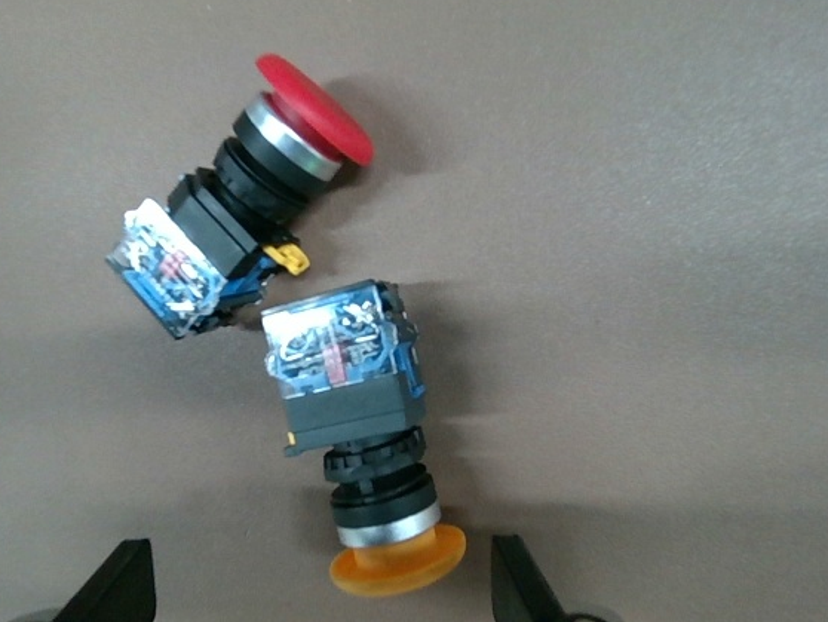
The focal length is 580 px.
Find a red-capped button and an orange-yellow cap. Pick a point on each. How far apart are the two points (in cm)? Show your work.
Red-capped button: pixel (313, 113), depth ≈ 13.8 cm
Orange-yellow cap: pixel (398, 567), depth ≈ 15.0 cm
Offset across the image ≈ 11.6 cm
Depth offset = 15.0 − 13.8 = 1.2 cm
Straight-line distance = √(offset across the image² + depth offset²) = √(11.6² + 1.2²) = 11.7 cm
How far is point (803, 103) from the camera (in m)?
0.138
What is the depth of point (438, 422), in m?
0.173
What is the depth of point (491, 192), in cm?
16.1
